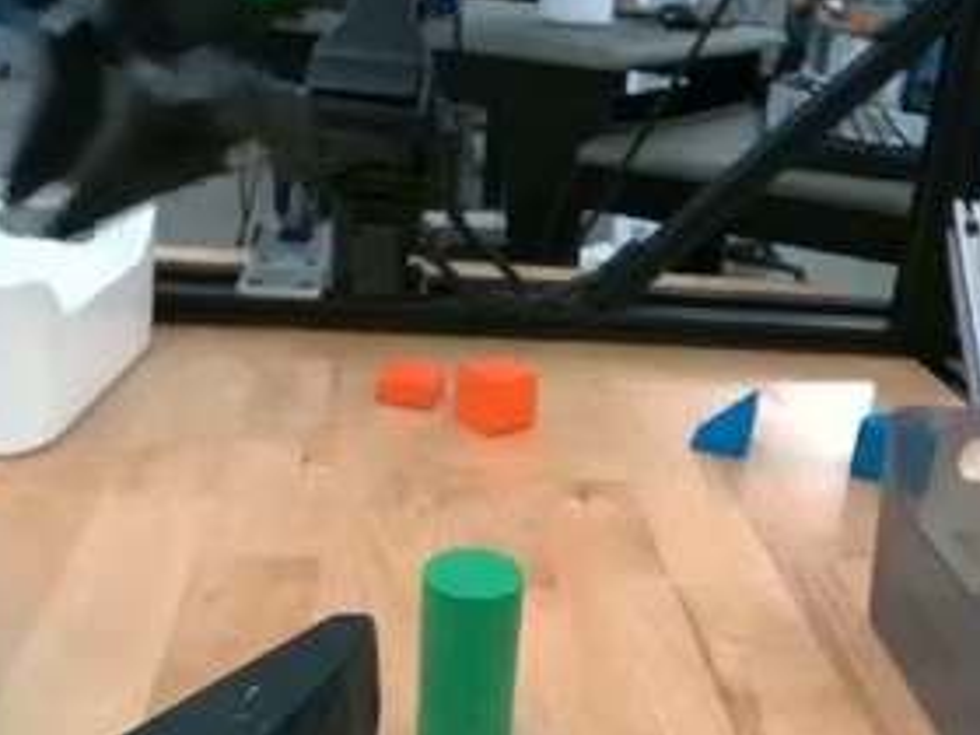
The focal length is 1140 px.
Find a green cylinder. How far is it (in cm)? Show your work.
Pixel: (474, 579)
Endpoints: (420, 653), (514, 658)
Apparent span = √((514 − 420)² + (658 − 653)²) = 94 px
True span ≈ 2.8 cm
Distance = focal length × true span / apparent span = 1140 × 2.8 / 94 = 34.0 cm
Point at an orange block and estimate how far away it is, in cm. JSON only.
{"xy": [495, 383], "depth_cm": 57.0}
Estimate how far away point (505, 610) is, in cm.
32.5
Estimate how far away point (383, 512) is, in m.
0.49
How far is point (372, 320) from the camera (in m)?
0.70
